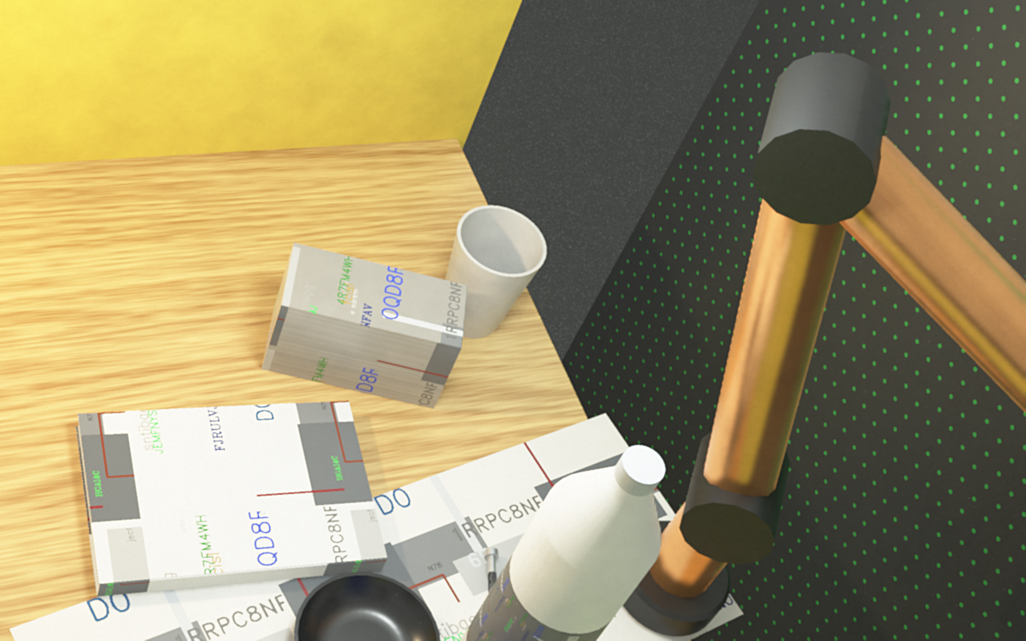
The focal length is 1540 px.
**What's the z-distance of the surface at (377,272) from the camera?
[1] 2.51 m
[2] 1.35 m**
[2] 1.35 m

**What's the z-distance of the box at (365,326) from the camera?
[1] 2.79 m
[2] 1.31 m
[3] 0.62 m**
[2] 1.31 m

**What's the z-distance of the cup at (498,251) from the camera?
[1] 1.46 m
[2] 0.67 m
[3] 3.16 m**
[1] 1.46 m

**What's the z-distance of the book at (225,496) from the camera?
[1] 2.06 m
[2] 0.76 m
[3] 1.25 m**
[3] 1.25 m

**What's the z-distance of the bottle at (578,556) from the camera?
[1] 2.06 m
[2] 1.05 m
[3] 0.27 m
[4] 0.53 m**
[2] 1.05 m

